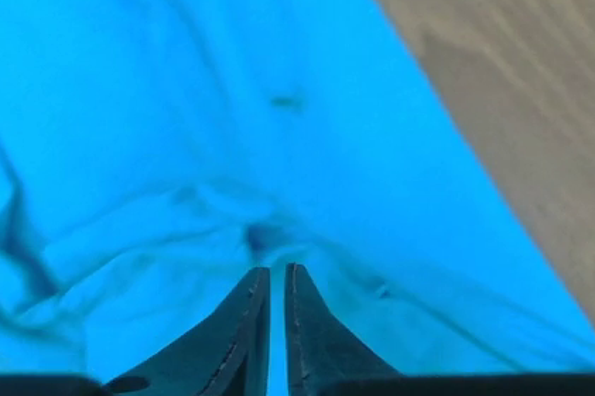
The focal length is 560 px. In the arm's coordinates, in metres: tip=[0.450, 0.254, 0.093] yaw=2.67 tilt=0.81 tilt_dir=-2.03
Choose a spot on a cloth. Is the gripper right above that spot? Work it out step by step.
Cloth: pixel (129, 88)
Spot straight below the gripper: (284, 251)
Offset right in the picture ≈ -0.056 m
Offset up in the picture ≈ 0.060 m
Picture right, in the arm's axes = (cos(yaw), sin(yaw)) = (cos(2.67), sin(2.67)) = (-0.891, 0.454)
Picture up, in the arm's axes = (-sin(yaw), cos(yaw)) = (-0.454, -0.891)
Move = offset right × picture right + offset up × picture up = -0.056 × (-0.891, 0.454) + 0.060 × (-0.454, -0.891) = (0.023, -0.079) m
New position = tip + move = (0.450, 0.254) + (0.023, -0.079) = (0.473, 0.175) m
Distance to move = √(0.023² + (-0.079)²) = 0.082 m
Lined up (within 0.02 m)? 0.082 ≥ 0.02, so no
